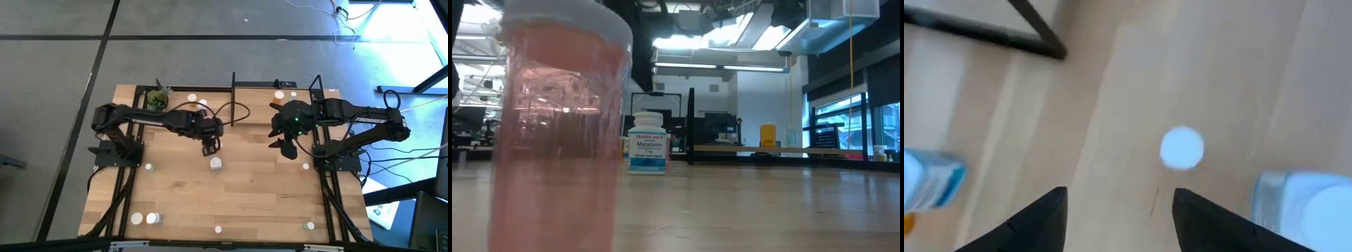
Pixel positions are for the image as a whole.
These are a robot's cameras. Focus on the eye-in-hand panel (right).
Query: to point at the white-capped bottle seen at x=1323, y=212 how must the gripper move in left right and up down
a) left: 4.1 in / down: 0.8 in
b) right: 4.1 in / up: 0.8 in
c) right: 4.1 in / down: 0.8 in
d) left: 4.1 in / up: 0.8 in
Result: c)
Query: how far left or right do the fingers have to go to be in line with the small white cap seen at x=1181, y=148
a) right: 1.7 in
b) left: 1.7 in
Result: a)
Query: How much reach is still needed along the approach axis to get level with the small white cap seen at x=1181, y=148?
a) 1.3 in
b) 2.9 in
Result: b)
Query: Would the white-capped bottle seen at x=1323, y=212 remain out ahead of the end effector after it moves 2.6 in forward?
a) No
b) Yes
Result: a)
